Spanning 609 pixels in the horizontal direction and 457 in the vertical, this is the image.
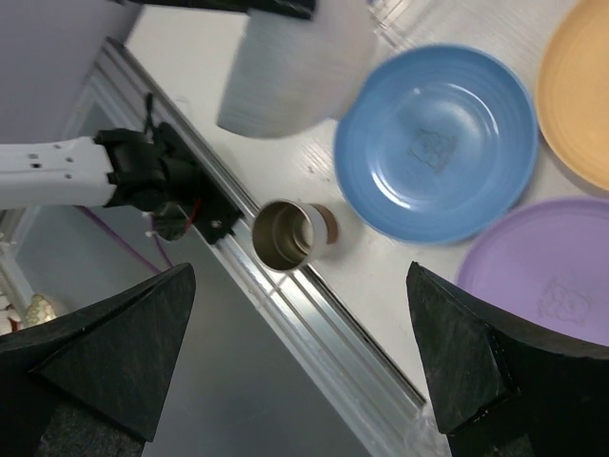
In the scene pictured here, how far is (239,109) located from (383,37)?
0.991ft

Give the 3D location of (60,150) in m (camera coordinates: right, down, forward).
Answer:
(-0.255, -0.077, 0.375)

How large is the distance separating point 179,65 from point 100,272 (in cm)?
38.4

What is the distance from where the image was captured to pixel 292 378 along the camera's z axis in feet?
1.614

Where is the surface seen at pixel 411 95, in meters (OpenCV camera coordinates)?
(0.107, -0.141, 0.400)

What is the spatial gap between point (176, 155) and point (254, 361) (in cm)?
31.6

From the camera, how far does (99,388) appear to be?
0.085 m

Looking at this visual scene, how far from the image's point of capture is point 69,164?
37.4 cm

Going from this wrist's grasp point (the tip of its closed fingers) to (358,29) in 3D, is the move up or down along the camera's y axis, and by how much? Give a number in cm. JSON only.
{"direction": "up", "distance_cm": 11.6}

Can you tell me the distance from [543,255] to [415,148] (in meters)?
0.165

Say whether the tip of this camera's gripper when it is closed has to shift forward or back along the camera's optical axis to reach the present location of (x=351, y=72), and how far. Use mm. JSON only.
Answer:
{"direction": "forward", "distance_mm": 43}

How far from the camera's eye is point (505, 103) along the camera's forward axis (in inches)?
13.95

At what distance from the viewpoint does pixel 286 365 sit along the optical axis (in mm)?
495

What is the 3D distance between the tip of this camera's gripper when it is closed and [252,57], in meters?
0.097

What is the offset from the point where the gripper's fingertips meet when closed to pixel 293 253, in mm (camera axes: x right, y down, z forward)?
(-17, 14, 299)

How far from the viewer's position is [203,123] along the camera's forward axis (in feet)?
1.769

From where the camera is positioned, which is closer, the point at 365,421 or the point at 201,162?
the point at 365,421

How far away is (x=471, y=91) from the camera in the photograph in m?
0.373

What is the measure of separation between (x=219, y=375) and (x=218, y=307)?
103 millimetres

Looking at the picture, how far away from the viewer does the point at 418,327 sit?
13.4 cm

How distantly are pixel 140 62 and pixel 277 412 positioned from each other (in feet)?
1.871

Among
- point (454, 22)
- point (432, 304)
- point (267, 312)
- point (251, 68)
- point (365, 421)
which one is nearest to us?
point (432, 304)

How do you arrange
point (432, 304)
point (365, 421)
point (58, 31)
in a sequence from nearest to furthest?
point (432, 304)
point (365, 421)
point (58, 31)

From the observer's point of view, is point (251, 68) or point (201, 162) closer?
point (251, 68)

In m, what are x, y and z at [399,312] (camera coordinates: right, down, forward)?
(0.099, 0.098, 0.425)

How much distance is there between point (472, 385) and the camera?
3.49 inches

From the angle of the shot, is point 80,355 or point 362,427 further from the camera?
point 362,427
